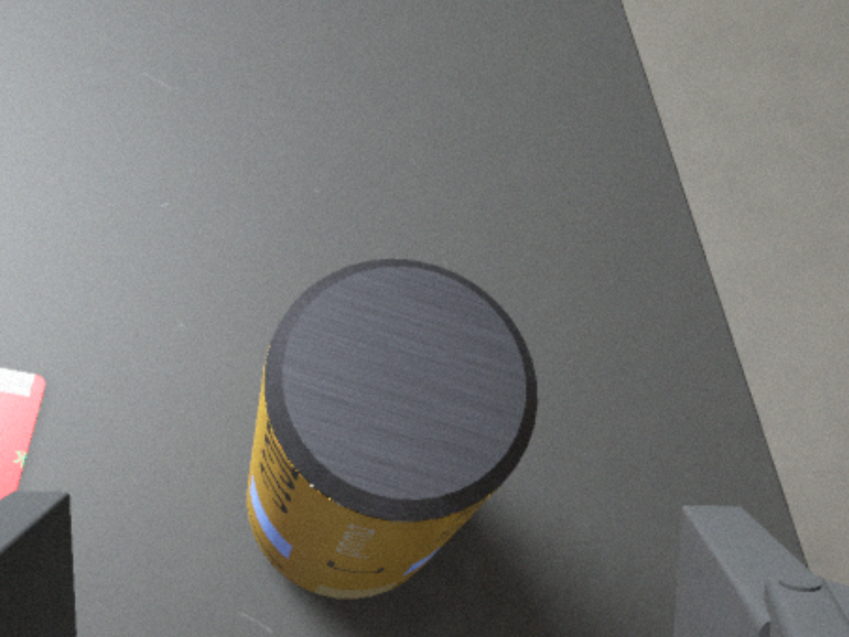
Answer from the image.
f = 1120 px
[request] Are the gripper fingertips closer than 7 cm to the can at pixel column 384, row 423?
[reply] No.
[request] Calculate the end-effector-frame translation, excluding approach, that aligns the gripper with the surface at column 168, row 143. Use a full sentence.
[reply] Move the gripper 9.1 cm to the left and 6.7 cm up.
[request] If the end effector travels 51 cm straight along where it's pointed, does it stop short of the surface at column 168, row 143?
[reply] No.
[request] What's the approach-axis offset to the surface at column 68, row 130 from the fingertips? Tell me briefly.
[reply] Still 25.3 cm.
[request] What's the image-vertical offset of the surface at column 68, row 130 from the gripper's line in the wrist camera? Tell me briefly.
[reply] Move 7.1 cm up.
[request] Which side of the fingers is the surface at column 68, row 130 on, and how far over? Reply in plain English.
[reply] For the surface at column 68, row 130: 12.6 cm to the left.
